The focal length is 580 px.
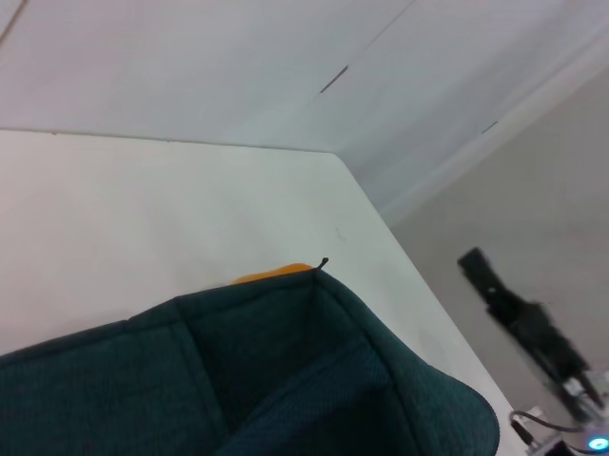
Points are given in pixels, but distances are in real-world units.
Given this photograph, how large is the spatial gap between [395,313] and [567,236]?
2.916ft

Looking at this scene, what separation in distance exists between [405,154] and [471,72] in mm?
245

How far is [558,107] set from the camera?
1421 mm

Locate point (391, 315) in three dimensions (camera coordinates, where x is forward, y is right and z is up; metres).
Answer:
(0.735, 0.118, -0.109)

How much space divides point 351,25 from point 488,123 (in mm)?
738

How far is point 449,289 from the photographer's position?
158.0 cm

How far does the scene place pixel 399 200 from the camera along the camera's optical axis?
1422 mm

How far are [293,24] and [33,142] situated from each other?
24.0 centimetres

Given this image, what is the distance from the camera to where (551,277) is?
4.832 ft

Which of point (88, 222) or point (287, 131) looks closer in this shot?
point (88, 222)

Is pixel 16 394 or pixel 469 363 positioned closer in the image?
pixel 16 394

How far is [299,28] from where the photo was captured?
0.526 meters

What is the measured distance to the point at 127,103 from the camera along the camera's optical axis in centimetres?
49.3

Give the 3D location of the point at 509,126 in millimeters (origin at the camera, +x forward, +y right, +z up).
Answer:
(1350, 487, 241)

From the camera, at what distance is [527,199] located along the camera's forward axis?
4.828 ft

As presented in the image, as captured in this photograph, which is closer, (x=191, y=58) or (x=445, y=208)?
(x=191, y=58)

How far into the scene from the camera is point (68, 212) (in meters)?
0.440
